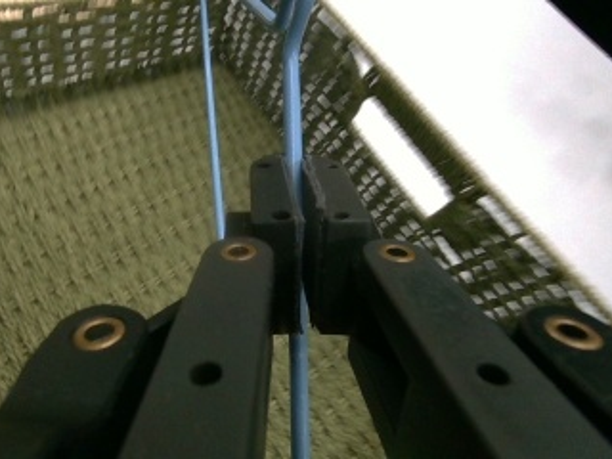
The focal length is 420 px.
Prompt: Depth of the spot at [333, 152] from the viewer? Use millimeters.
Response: Approx. 299 millimeters

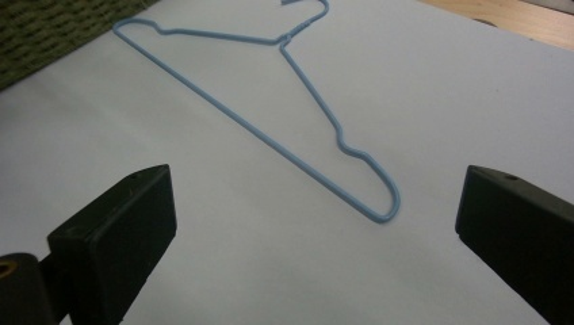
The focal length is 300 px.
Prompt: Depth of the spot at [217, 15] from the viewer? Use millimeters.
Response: Approx. 367 millimeters

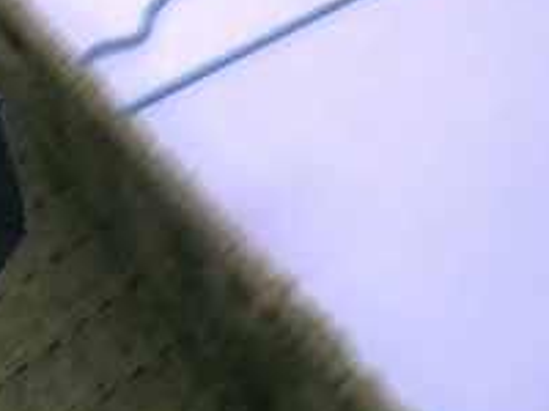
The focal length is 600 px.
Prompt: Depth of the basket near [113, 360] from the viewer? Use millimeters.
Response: Approx. 210 millimeters

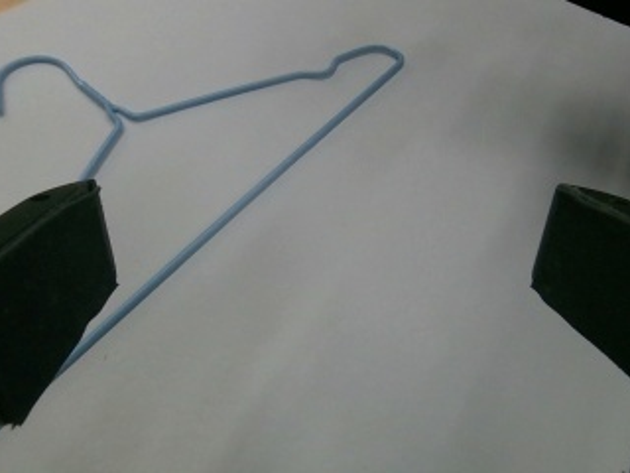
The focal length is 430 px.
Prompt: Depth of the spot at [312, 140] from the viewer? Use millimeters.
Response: Approx. 294 millimeters

